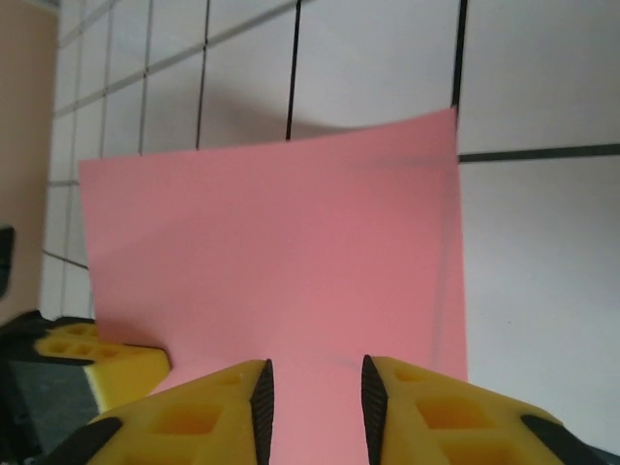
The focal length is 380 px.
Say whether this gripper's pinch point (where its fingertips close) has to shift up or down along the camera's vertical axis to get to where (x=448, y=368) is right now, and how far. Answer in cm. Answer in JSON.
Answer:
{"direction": "down", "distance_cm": 2.1}

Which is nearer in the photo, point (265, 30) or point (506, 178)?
point (506, 178)

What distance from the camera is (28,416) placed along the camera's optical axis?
182 mm

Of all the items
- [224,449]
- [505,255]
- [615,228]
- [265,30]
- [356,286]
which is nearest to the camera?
[224,449]

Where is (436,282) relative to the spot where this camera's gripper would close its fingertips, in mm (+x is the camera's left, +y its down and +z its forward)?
(-52, -15, 70)

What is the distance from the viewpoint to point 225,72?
10.73 inches

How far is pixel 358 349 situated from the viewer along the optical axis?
0.617ft

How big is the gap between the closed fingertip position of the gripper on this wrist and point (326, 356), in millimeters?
112

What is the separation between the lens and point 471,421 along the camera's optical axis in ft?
0.217

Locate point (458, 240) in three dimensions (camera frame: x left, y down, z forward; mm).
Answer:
(-62, 2, 158)

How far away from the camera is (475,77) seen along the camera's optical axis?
15.5 cm

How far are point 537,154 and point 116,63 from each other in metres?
0.427

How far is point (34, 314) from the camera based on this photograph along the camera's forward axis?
247mm

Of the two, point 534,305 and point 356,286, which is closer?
point 534,305

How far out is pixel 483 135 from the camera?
15.2 cm

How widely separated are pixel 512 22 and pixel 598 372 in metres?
0.131

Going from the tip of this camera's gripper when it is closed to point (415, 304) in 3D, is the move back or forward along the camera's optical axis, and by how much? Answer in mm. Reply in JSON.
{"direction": "forward", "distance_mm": 76}

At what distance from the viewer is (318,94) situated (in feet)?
0.698

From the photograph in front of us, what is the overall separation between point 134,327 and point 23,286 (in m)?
0.519

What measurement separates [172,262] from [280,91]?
0.120 metres

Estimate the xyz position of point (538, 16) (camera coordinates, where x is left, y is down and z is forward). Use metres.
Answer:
(-0.085, -0.082, 0.141)

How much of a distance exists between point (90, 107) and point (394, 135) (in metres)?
0.424

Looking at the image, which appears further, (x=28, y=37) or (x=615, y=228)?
(x=28, y=37)

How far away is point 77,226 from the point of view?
46.7 centimetres

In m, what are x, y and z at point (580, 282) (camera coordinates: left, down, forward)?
(-0.093, 0.016, 0.129)

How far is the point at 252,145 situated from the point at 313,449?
184mm

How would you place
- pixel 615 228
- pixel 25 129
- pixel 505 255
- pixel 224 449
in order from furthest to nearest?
pixel 25 129 > pixel 505 255 > pixel 615 228 > pixel 224 449
